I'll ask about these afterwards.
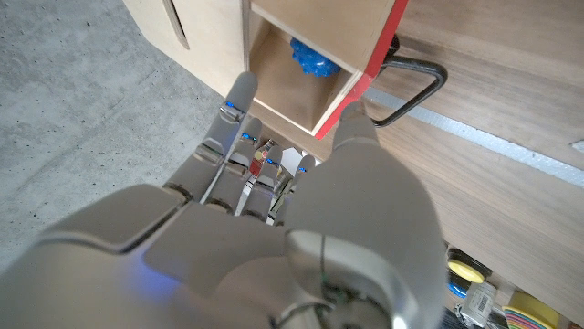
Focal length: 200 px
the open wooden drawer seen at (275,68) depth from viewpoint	24 cm.
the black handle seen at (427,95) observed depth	18 cm.
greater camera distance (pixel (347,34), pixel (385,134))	Pixel (385,134).
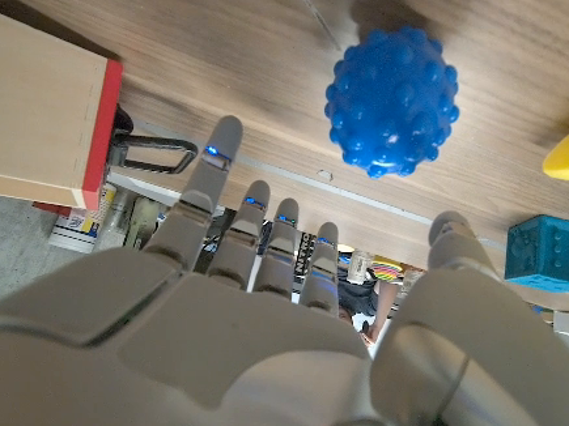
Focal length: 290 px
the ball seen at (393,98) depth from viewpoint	11 cm.
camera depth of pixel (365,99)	12 cm.
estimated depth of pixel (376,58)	11 cm.
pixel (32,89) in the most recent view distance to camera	21 cm.
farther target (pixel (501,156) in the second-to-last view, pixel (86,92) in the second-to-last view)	Pixel (86,92) in the second-to-last view.
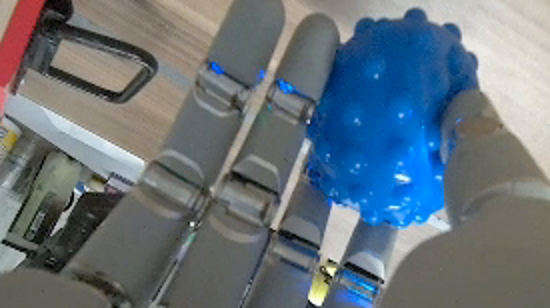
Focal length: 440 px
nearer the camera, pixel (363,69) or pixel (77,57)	Pixel (363,69).
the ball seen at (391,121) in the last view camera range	12 cm.
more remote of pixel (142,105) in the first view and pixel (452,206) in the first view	Pixel (142,105) in the first view.
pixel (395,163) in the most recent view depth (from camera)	12 cm.
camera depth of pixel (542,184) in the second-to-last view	20 cm.
